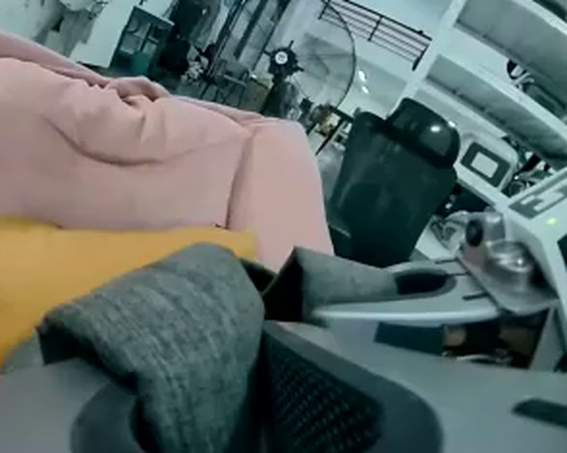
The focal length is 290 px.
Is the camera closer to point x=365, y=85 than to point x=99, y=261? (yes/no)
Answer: No.
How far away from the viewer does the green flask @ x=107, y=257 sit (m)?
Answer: No green flask visible.
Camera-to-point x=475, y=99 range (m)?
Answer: 1.46
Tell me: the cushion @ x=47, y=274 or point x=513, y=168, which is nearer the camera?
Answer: cushion @ x=47, y=274
